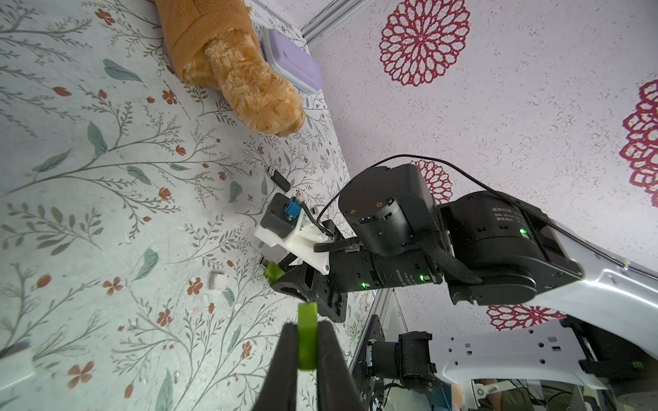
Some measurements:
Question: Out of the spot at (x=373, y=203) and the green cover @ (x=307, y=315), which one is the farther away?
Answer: spot at (x=373, y=203)

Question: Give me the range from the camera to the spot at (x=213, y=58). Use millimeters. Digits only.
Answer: 247

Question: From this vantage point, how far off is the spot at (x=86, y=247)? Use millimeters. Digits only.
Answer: 181

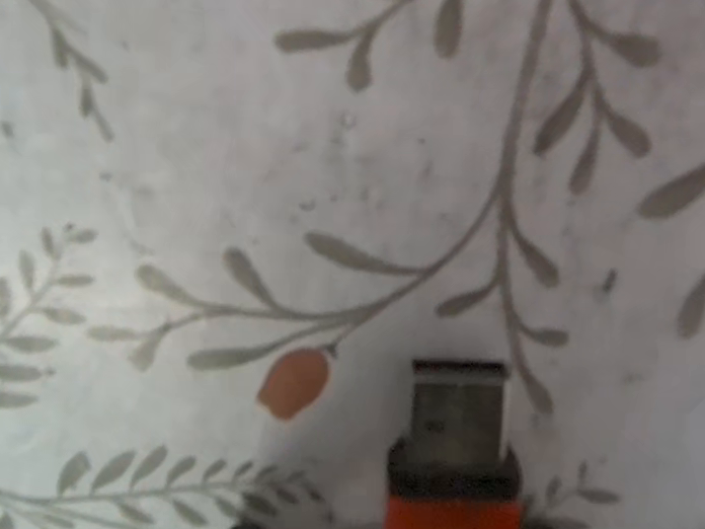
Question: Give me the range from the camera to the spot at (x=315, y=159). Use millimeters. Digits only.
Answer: 77

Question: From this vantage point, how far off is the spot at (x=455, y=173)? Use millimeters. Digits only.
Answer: 77

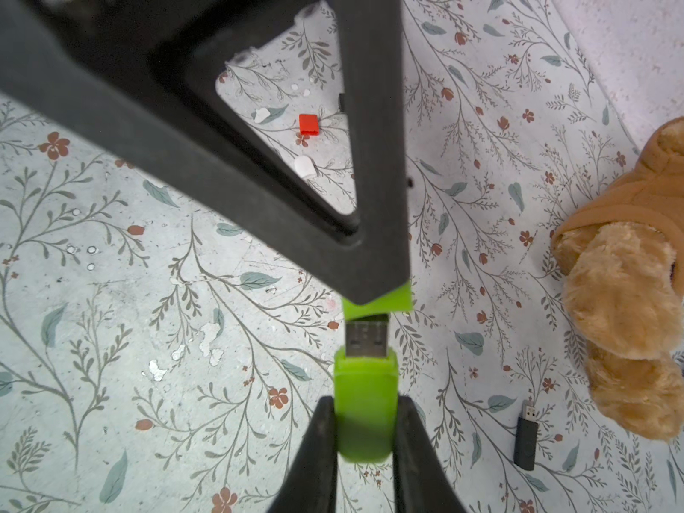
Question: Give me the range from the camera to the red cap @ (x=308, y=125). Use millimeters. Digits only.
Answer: 265

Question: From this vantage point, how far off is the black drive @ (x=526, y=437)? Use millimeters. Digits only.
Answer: 257

